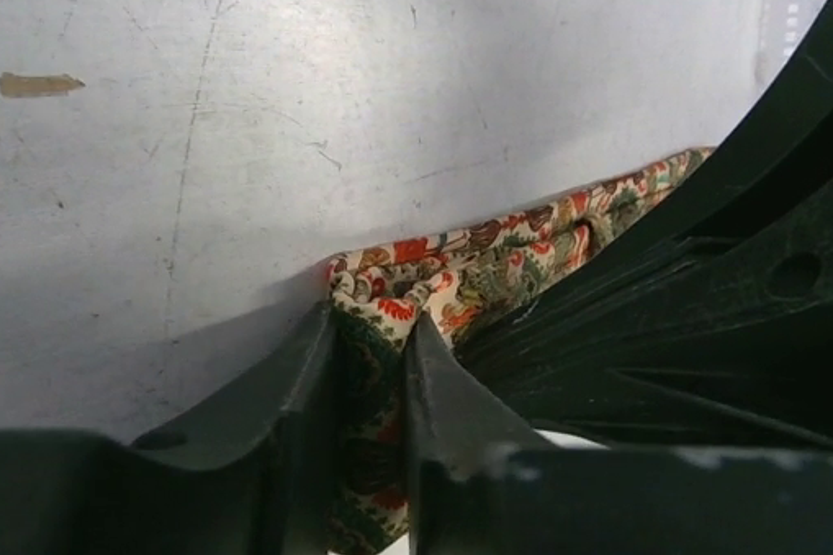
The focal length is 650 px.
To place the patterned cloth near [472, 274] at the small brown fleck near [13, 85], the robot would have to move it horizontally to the left in the image.
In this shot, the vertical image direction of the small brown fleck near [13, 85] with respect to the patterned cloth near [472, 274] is up.
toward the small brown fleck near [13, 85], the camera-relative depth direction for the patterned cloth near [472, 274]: closer
